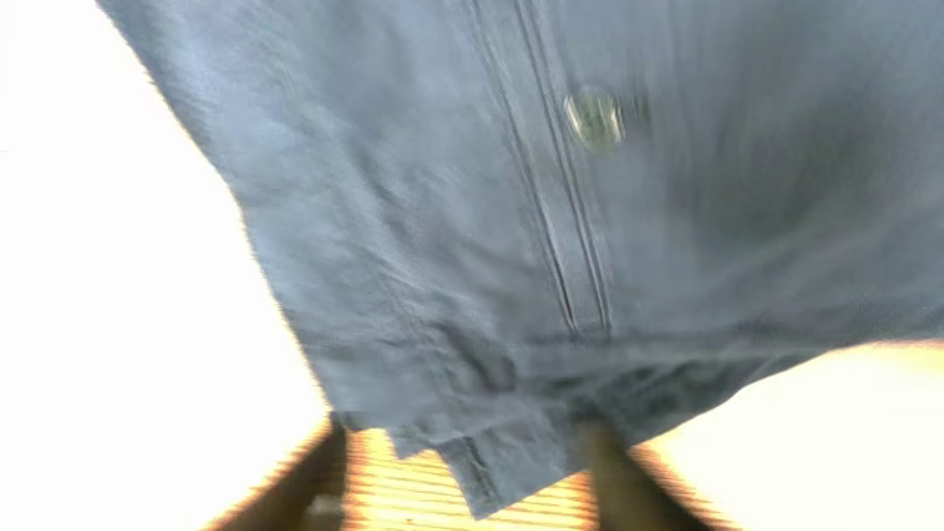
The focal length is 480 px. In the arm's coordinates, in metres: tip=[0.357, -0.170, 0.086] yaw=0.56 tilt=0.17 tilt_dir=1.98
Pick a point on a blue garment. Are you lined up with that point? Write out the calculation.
Blue garment: pixel (512, 267)
Where the gripper would land: (464, 280)
Error right in the image ≈ 0.018 m
Error up in the image ≈ 0.005 m
Image right, in the arm's axes = (cos(yaw), sin(yaw)) = (cos(0.56), sin(0.56)) = (0.847, 0.531)
Image up, in the arm's axes = (-sin(yaw), cos(yaw)) = (-0.531, 0.847)
Move = error right × image right + error up × image up = 0.018 × (0.847, 0.531) + 0.005 × (-0.531, 0.847) = (0.013, 0.014) m
Target = tip + move = (0.357, -0.170) + (0.013, 0.014) = (0.370, -0.156) m
Distance to move = √(0.013² + 0.014²) = 0.019 m
Lined up (within 0.02 m)? 0.019 < 0.02, so yes
